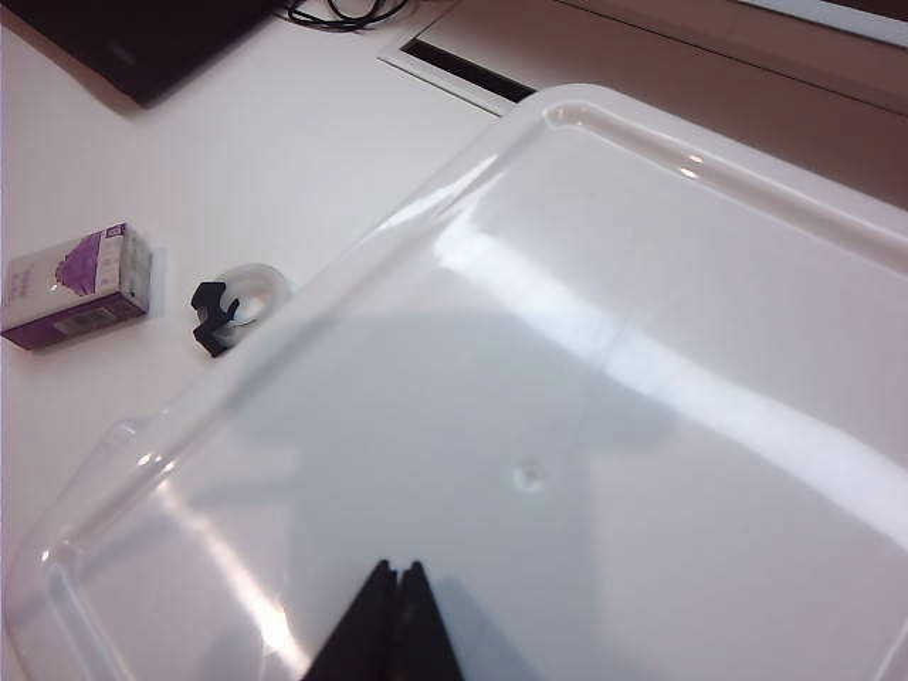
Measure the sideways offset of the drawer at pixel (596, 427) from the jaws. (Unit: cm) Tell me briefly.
It comes to 6.2 cm right.
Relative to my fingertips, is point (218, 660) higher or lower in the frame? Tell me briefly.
In the frame, point (218, 660) appears lower than the fingertips.
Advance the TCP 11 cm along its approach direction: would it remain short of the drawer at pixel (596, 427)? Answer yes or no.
Yes.
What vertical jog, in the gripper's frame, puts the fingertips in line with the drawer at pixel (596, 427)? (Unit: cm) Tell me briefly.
It's 9.2 cm down in the gripper's frame.
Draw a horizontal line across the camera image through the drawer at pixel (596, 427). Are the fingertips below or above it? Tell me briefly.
The fingertips appear below the drawer at pixel (596, 427) in the camera image.
